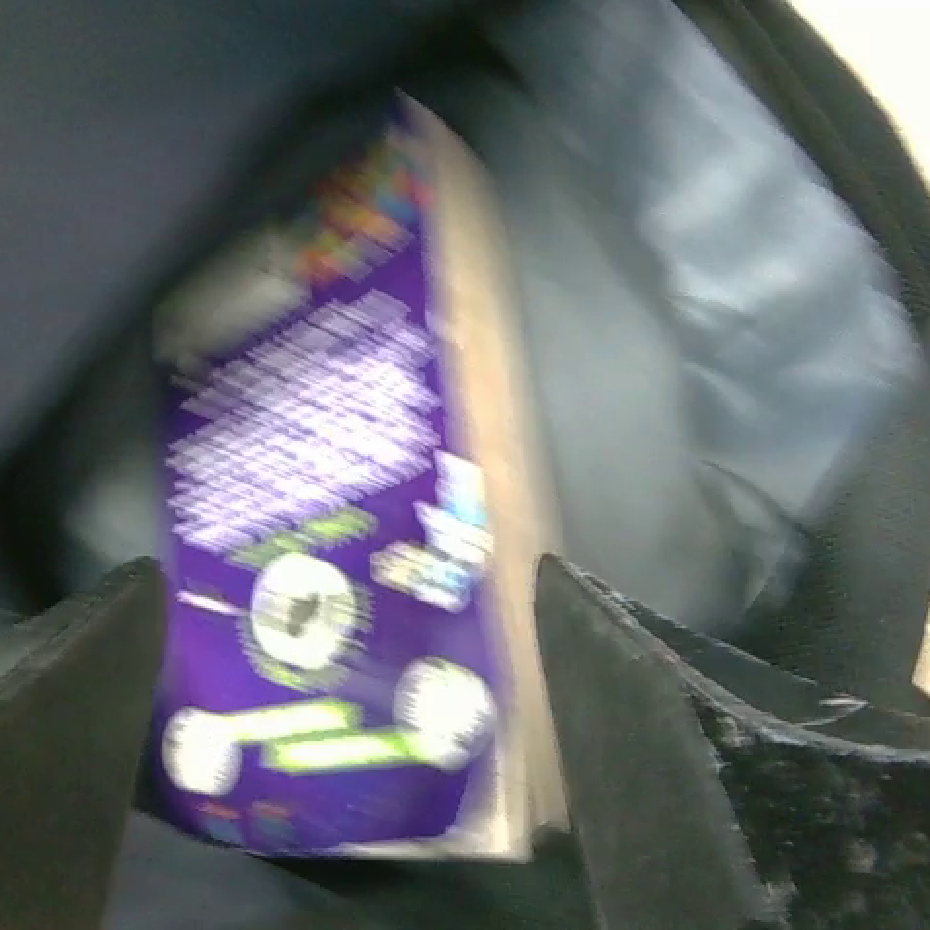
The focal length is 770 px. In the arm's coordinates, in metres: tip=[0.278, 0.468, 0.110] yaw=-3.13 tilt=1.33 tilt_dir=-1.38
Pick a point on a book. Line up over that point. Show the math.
Book: pixel (320, 566)
Going straight down, the gripper lands at: (453, 613)
Offset right in the image ≈ -0.041 m
Offset up in the image ≈ 0.018 m
Image right, in the arm's axes = (cos(yaw), sin(yaw)) = (cos(-3.13), sin(-3.13)) = (-1.000, -0.012)
Image up, in the arm's axes = (-sin(yaw), cos(yaw)) = (0.012, -1.000)
Move = offset right · image right + offset up · image up = -0.041 · (-1.000, -0.012) + 0.018 · (0.012, -1.000) = (0.041, -0.018) m
New position = tip + move = (0.278, 0.468) + (0.041, -0.018) = (0.319, 0.450) m
Distance to move = √(0.041² + (-0.018)²) = 0.045 m
Lined up before the move (within 0.02 m)? 0.045 ≥ 0.02, so no
